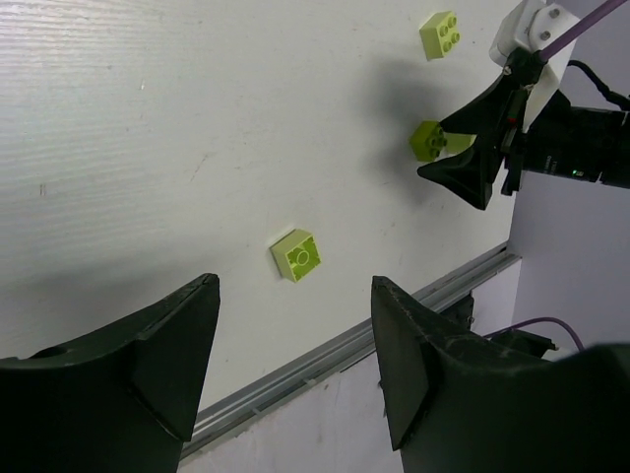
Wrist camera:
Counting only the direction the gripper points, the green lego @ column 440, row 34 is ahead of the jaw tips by 31.2 cm.
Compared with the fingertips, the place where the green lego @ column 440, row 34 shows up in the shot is higher.
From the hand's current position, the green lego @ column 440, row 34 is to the right.
